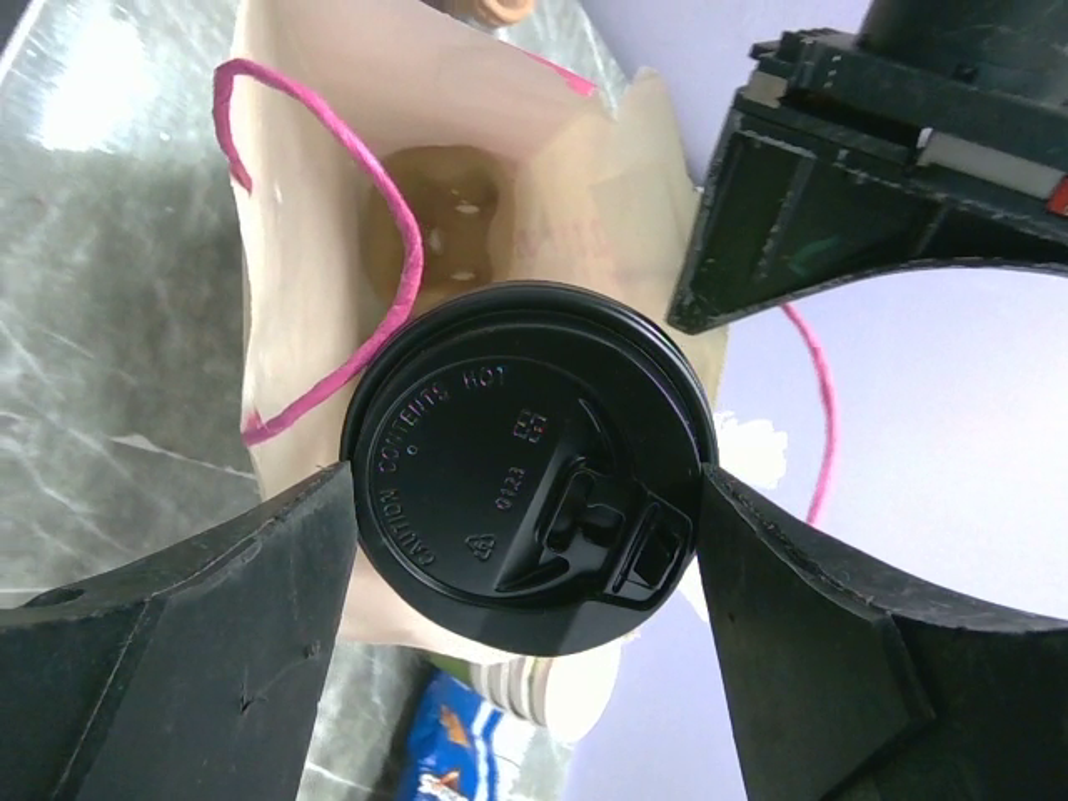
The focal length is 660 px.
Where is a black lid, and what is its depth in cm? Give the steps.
Pixel: (528, 438)
Edges: (481, 642), (569, 287)
Size in the image = √((569 − 481)² + (642 − 287)²) = 366 px
True size ≈ 8.1 cm
Depth = focal length × true size / size in the image = 660 × 8.1 / 366 = 14.6 cm
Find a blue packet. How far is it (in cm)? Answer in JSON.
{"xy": [451, 741], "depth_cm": 51.5}
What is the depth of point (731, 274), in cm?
21.8
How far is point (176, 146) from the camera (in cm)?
35.2
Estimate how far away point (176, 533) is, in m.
0.373
